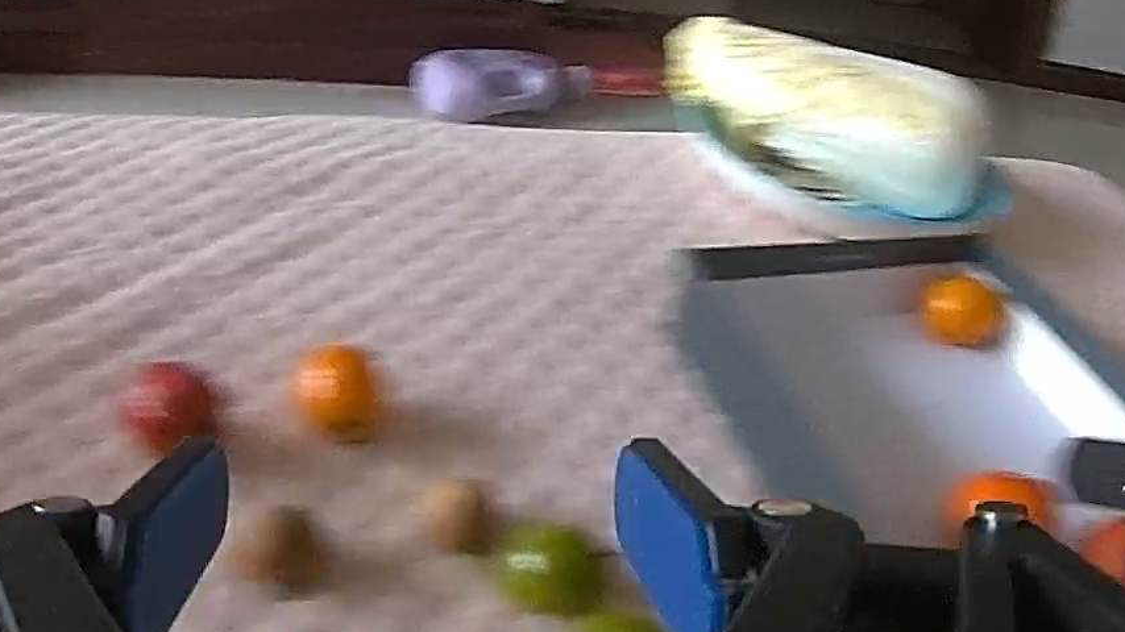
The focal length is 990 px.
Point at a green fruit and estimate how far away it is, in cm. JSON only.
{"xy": [546, 570], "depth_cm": 27.4}
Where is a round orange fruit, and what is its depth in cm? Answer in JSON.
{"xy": [963, 310], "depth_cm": 40.5}
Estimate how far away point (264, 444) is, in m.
0.34
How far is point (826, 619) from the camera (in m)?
0.08
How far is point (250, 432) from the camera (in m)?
0.35
